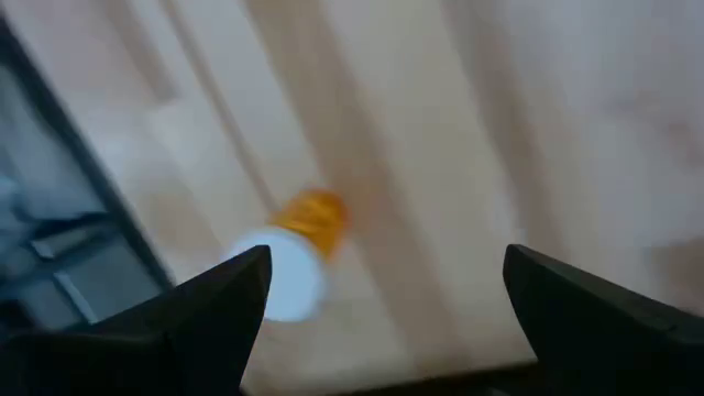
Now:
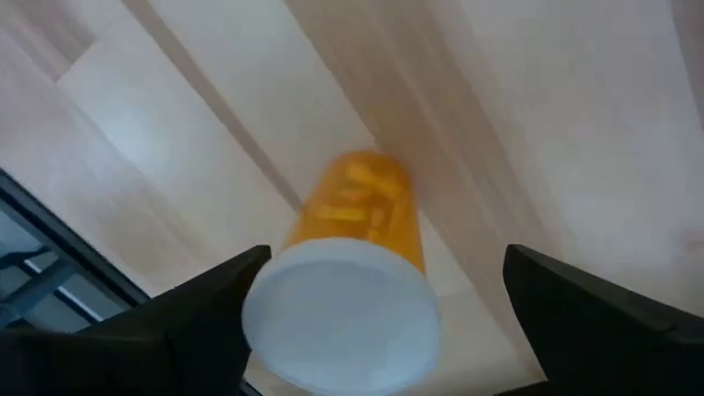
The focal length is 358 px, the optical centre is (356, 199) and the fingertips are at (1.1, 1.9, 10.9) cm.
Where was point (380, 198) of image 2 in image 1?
[322, 221]
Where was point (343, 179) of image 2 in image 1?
[304, 205]
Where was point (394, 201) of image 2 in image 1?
[330, 224]
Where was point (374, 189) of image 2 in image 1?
[320, 215]
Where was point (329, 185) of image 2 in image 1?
[295, 207]
